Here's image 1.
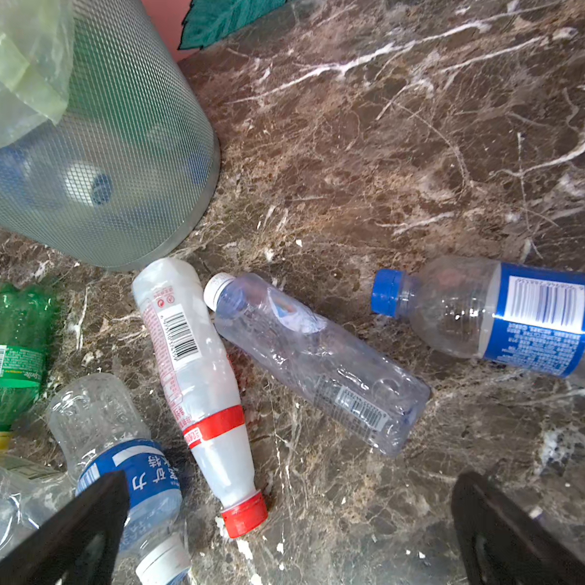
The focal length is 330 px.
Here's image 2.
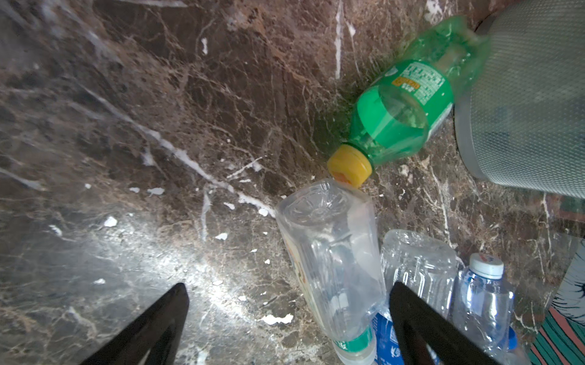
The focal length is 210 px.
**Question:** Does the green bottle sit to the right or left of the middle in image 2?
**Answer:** right

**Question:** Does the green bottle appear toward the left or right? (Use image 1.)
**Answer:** left

